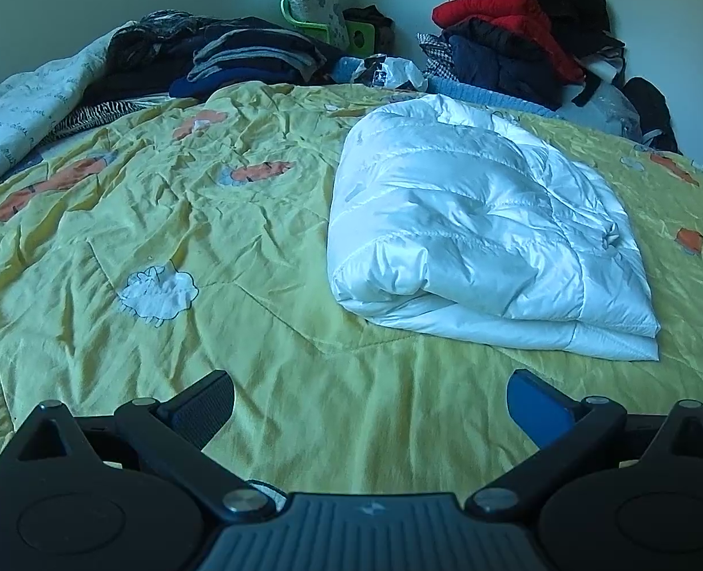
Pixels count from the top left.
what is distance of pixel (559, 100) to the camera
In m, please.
1.556 m

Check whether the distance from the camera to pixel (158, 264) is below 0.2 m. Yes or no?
no

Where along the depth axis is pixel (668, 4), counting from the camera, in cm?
130.9 cm

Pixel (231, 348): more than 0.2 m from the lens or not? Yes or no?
yes

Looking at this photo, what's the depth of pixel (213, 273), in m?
0.326 m

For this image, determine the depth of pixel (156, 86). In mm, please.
816 mm

